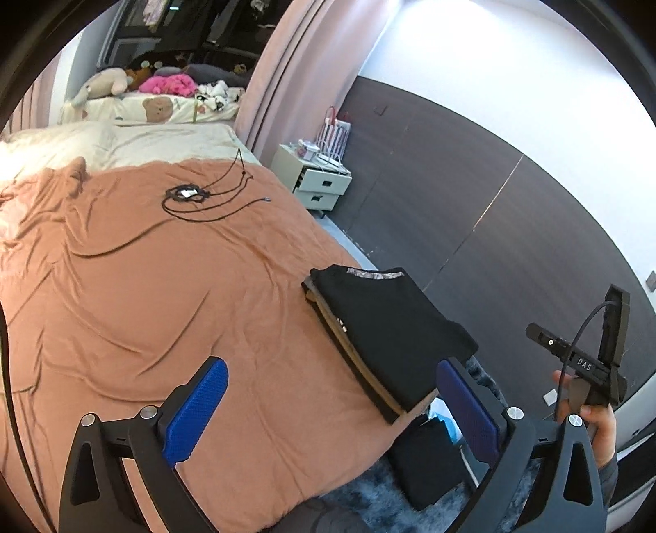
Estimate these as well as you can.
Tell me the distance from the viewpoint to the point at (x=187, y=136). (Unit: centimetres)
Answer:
93.4 centimetres
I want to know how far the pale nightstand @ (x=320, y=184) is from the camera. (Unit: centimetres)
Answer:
149.3 centimetres
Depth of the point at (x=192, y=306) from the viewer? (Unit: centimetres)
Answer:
41.8 centimetres
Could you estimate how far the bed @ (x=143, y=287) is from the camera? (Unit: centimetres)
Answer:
39.3 centimetres
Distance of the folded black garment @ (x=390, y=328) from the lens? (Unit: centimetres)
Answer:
48.4 centimetres
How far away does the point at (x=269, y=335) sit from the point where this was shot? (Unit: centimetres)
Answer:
45.1 centimetres
